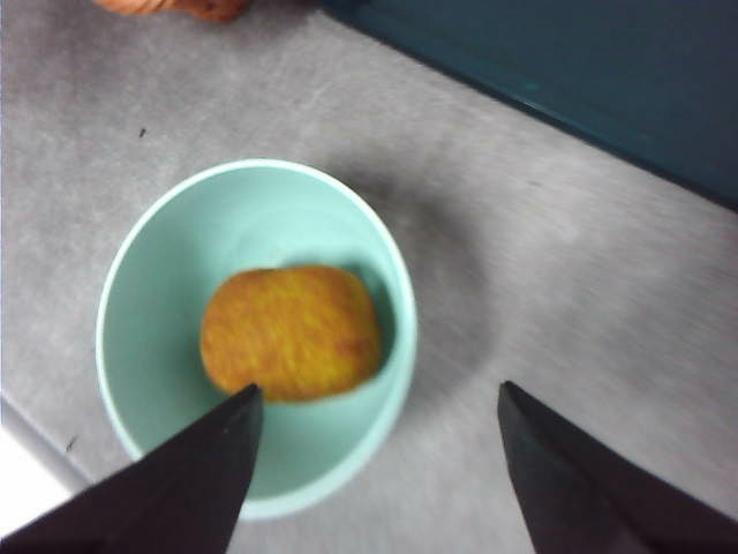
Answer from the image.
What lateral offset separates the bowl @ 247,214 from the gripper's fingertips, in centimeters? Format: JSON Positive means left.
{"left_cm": 5.5}
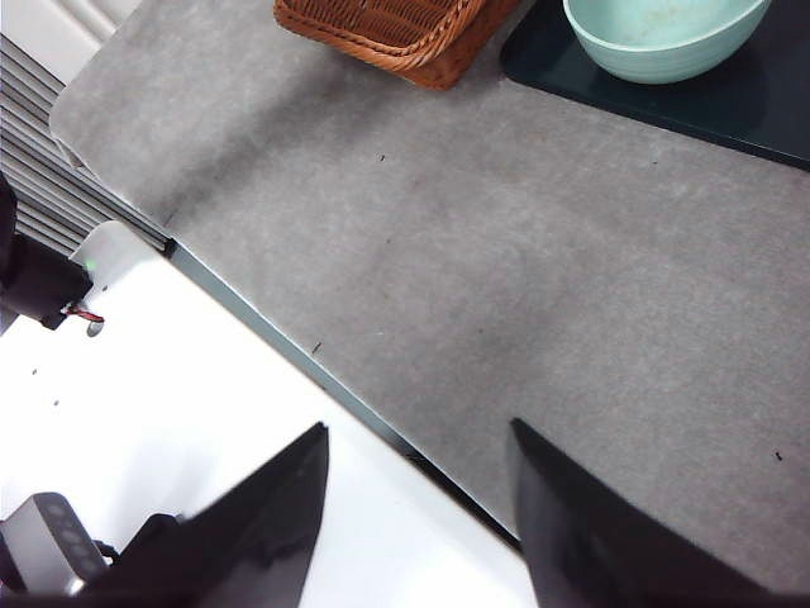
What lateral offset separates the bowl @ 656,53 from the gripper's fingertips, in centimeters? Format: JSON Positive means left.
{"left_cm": -13.2}
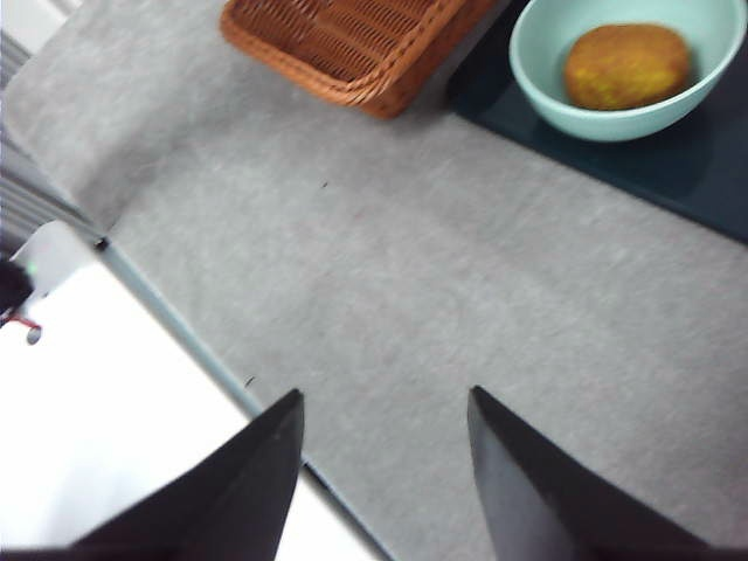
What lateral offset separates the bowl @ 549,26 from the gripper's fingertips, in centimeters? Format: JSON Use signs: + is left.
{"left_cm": -10.5}
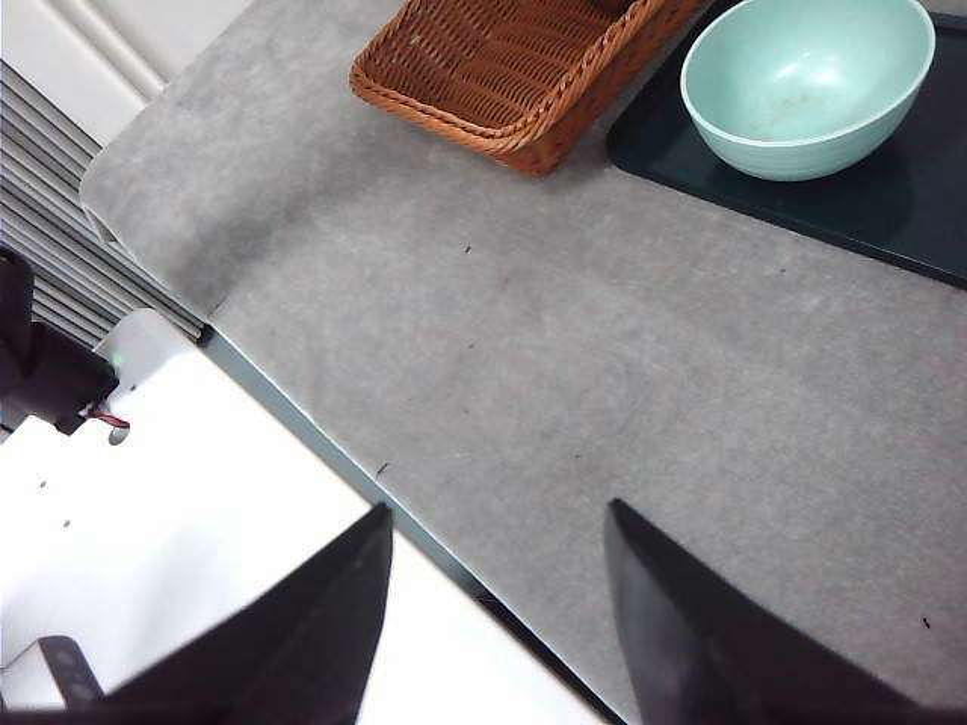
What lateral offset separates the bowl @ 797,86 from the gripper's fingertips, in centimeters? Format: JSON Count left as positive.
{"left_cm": -17.7}
